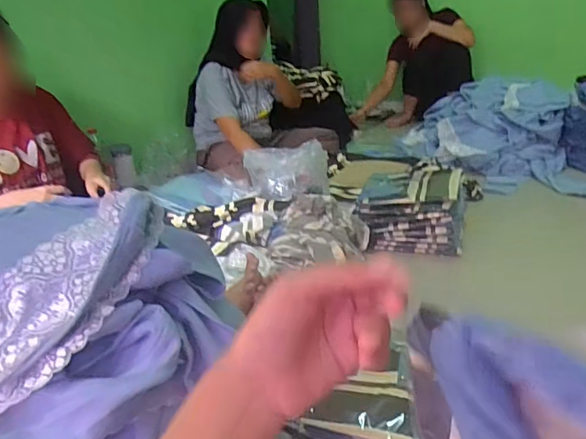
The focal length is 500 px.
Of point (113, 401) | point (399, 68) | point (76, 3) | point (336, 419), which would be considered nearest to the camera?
point (113, 401)

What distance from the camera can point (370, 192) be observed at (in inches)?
55.97

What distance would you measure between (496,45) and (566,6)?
1.127 feet

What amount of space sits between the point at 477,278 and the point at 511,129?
0.724m

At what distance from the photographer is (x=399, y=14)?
2.504 m

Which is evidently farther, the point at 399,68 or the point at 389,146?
the point at 399,68

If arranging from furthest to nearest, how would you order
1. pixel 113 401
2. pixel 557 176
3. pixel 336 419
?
1. pixel 557 176
2. pixel 336 419
3. pixel 113 401

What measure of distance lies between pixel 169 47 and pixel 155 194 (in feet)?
1.893

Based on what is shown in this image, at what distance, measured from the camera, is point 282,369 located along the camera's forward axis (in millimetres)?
252

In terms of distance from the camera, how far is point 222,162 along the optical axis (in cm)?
197.9

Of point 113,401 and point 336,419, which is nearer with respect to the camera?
point 113,401

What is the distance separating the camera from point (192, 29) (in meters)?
1.961

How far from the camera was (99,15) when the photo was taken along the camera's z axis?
161.5cm

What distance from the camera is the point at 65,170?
144.5cm

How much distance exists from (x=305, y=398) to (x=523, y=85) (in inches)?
78.81

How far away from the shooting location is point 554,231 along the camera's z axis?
64.01 inches

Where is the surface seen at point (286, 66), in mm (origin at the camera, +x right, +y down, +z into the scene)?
(-30, -771, 2495)

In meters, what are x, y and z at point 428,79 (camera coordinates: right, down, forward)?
(0.749, -0.773, 2.695)

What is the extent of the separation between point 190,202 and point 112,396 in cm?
130.8

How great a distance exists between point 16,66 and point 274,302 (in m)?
1.247

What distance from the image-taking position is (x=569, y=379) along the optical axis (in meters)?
0.214

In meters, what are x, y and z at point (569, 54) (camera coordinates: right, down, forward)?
(1.374, -0.822, 2.397)
